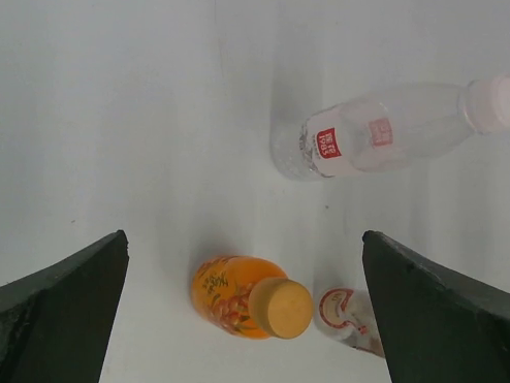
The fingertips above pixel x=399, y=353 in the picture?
yes
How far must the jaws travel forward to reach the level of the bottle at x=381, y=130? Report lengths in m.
0.139 metres
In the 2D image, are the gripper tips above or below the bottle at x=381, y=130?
below
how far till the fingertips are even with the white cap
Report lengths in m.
0.099 metres
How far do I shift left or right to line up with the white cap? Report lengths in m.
0.143 metres to the right
